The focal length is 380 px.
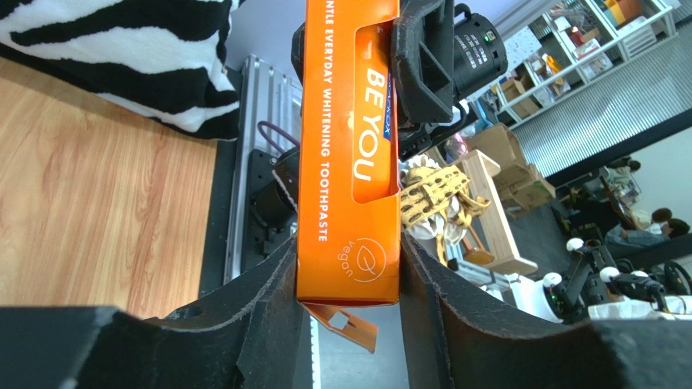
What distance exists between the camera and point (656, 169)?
3.747 metres

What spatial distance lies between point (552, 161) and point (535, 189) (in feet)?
2.591

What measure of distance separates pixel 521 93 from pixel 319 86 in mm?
4485

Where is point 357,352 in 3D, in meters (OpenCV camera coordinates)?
(0.016, 0.226, 0.537)

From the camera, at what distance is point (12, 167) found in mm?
354

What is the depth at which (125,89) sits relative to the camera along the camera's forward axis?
1.382 ft

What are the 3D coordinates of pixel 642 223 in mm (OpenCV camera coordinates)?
(3090, 300, 3822)

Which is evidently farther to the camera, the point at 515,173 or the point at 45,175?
the point at 515,173

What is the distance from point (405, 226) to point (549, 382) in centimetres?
71.8

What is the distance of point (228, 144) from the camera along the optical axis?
553mm

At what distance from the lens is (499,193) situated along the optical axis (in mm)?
3507

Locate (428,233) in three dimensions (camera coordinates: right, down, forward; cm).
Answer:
(16.9, 7.9, 77.0)

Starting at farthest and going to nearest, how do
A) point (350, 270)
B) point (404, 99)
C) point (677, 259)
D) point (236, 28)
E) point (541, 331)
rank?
point (677, 259)
point (236, 28)
point (404, 99)
point (350, 270)
point (541, 331)

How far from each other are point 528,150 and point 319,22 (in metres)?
4.543

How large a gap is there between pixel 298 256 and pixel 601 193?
4.943 metres

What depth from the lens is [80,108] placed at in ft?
1.388

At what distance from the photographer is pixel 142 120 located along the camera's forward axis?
47.0 cm

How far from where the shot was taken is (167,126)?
49.2 cm

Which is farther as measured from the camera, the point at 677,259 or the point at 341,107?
the point at 677,259

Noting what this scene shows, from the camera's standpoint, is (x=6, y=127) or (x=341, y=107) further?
(x=6, y=127)

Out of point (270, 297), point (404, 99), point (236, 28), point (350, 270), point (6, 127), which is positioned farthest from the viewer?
point (236, 28)

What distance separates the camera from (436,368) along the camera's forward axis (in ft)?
0.250

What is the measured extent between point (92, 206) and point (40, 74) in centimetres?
15.9
